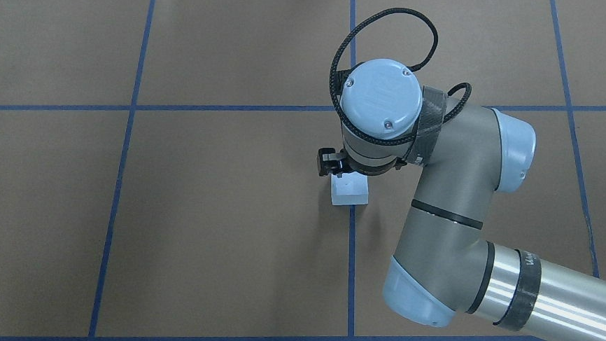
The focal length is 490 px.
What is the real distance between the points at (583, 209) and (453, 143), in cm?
47.2
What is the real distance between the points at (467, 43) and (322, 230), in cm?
45.5
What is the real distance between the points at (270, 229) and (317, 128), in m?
0.201
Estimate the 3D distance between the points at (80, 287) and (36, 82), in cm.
39.7
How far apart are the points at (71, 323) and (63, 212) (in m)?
0.185
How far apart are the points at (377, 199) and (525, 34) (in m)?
0.449
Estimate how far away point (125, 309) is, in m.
0.767
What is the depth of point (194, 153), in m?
0.861
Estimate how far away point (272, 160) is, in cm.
86.1
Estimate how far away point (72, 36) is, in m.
0.941
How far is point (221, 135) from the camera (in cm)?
87.7
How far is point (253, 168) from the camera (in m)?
0.857
